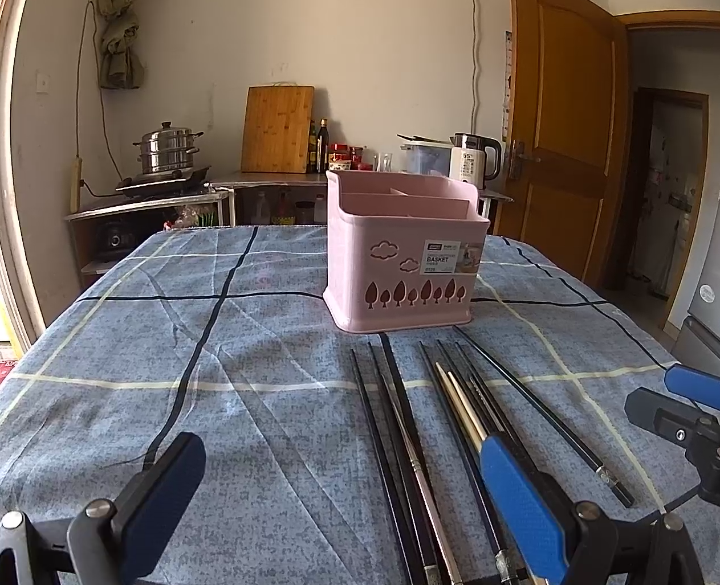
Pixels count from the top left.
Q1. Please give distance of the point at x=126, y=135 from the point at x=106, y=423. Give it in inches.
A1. 69.4 in

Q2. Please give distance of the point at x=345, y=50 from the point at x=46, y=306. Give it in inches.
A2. 67.1 in

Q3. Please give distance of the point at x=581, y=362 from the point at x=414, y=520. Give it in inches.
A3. 9.7 in

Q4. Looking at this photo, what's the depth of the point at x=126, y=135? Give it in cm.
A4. 134.5 cm

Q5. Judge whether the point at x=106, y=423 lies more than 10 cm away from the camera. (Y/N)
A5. Y

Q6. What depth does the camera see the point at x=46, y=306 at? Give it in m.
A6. 0.945 m

